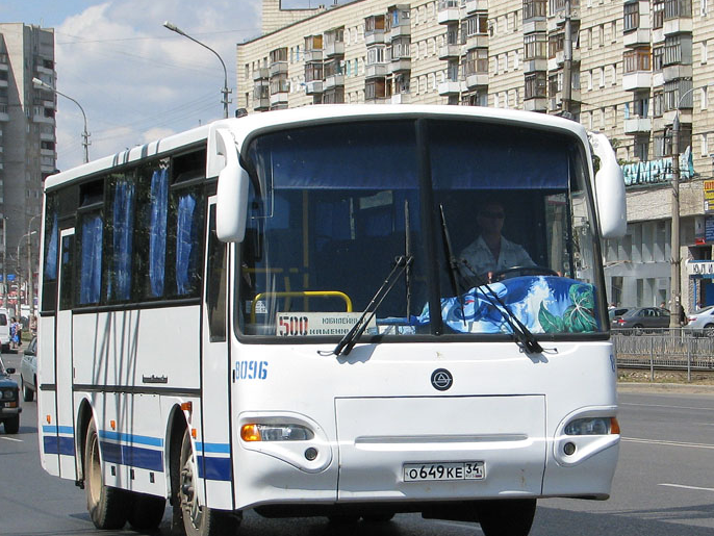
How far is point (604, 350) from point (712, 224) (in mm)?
69511

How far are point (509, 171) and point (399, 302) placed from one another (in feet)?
4.02

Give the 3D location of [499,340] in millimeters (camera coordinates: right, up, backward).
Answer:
(898, -461, -10837)

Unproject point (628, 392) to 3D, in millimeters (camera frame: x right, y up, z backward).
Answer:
(6574, -3029, -41591)

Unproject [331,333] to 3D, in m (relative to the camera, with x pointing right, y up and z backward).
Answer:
(-0.16, -0.41, -10.60)

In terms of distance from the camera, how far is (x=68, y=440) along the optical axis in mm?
14555

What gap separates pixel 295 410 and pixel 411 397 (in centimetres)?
74

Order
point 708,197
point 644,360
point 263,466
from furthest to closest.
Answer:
point 708,197 → point 644,360 → point 263,466

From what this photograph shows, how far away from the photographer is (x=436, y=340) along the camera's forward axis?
10.7 metres

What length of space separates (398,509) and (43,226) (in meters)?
5.64

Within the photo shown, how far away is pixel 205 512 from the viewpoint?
11.4 meters

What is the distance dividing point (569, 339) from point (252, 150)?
2362 mm

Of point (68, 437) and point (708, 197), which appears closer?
point (68, 437)

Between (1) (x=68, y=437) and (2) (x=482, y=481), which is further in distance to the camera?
(1) (x=68, y=437)

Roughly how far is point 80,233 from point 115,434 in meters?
1.95

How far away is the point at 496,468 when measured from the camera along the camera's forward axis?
1071 cm

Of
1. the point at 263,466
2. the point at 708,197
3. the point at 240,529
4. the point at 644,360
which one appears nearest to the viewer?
the point at 263,466

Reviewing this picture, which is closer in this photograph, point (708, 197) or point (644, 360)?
point (644, 360)

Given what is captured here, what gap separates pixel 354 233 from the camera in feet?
35.2

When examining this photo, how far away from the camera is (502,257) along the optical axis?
10994 millimetres

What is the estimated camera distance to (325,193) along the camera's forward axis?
424 inches

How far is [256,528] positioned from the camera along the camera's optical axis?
45.2 ft

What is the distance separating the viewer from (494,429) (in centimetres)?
1074
